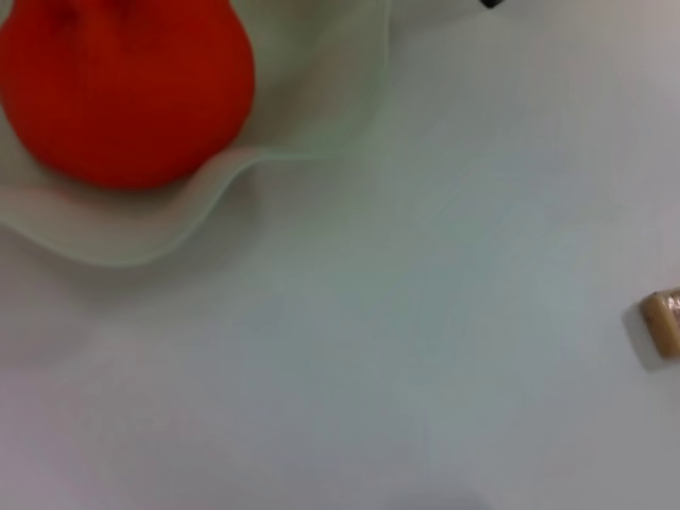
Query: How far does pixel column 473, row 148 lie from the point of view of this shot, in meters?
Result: roughly 0.252 meters
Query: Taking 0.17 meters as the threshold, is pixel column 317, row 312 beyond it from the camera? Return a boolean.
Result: true
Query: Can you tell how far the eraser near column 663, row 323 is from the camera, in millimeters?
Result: roughly 220 millimeters
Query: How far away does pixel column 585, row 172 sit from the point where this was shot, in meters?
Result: roughly 0.252 meters
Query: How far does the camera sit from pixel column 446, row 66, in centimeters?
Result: roughly 26.4 centimeters
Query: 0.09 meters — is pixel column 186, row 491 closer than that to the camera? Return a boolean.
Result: false
